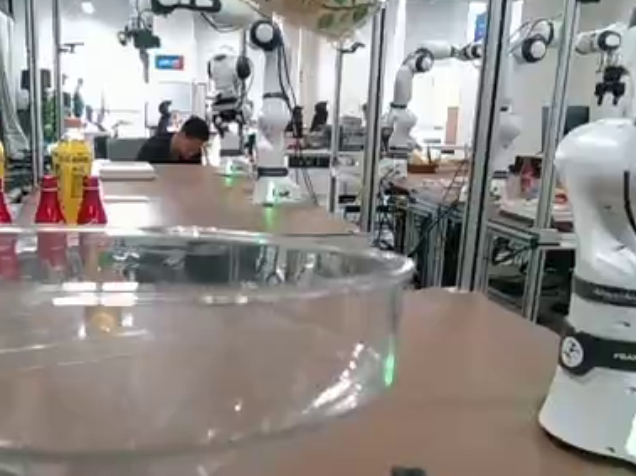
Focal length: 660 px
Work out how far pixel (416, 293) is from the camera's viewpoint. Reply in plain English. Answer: In this image, the depth of pixel (416, 293) is roughly 1.480m.
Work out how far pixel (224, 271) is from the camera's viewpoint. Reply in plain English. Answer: In this image, the depth of pixel (224, 271) is roughly 0.203m.
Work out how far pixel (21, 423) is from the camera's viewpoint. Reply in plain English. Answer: In this image, the depth of pixel (21, 423) is roughly 0.084m.
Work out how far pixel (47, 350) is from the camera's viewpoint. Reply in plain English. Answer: In this image, the depth of pixel (47, 350) is roughly 0.085m.
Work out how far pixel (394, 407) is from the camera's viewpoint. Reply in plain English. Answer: In this image, the depth of pixel (394, 407) is roughly 0.896m.
